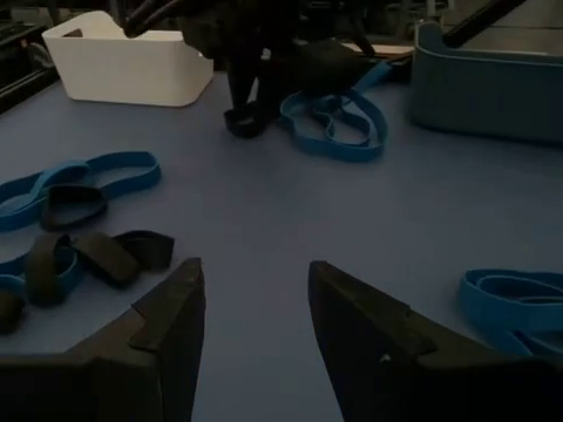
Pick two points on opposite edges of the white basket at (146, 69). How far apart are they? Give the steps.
Real span ≈ 19.8 cm
Edges: (50, 53), (212, 64)
Span in pixels = √((212 - 50)² + (64 - 53)²) = 162 px
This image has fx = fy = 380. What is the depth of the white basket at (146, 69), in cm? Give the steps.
Depth = focal length × real span / span in pixels = 380 × 19.8 / 162 = 46.4 cm
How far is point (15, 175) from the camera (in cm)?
36.1
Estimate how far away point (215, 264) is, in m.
0.26
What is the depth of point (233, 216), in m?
0.30
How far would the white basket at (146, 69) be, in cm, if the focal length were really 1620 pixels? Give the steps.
Depth = focal length × real span / span in pixels = 1620 × 19.8 / 162 = 198.0 cm
